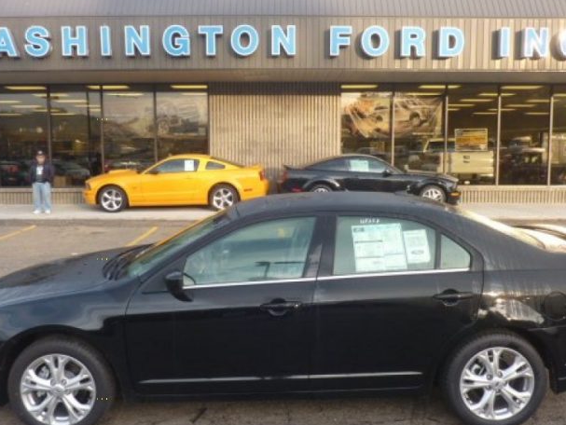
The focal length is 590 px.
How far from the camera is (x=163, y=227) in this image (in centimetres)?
1227

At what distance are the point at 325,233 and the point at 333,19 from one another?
1051 centimetres

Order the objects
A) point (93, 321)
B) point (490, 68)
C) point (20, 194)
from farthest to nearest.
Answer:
1. point (20, 194)
2. point (490, 68)
3. point (93, 321)

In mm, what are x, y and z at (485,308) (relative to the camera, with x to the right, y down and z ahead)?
(1226, 579, 3566)

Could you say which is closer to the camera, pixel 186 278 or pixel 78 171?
pixel 186 278

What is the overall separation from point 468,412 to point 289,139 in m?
13.1

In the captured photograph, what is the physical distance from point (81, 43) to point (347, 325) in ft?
38.7

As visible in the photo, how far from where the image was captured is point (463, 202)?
52.6ft

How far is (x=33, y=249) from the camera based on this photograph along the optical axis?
9801mm

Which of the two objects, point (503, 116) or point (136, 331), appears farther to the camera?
point (503, 116)

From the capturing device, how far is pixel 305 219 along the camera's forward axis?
147 inches

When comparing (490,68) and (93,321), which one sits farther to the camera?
(490,68)

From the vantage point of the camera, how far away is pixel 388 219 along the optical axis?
12.3ft

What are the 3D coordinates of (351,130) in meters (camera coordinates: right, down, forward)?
(1.90, -2.27, 16.39)

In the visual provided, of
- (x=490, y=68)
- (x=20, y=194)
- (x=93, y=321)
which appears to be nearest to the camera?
(x=93, y=321)

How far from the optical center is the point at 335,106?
16.1 metres

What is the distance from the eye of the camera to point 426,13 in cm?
1514

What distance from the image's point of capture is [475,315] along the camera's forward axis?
3563 mm

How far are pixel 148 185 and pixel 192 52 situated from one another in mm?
3304

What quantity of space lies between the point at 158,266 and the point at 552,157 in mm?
15190

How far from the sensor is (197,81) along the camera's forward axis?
15871 millimetres

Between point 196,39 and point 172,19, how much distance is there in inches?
27.1

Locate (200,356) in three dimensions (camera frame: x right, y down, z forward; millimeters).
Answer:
(-496, 871, 3558)
